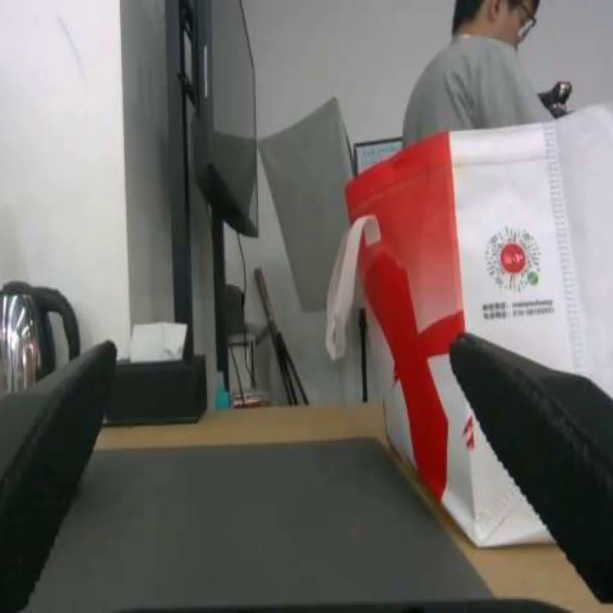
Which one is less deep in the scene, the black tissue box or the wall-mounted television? Of the black tissue box and the wall-mounted television, the lower depth value goes to the black tissue box.
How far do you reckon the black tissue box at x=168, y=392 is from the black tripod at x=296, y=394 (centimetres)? The actual distance between the black tissue box at x=168, y=392 and the black tripod at x=296, y=394 is close to 256.5 centimeters.
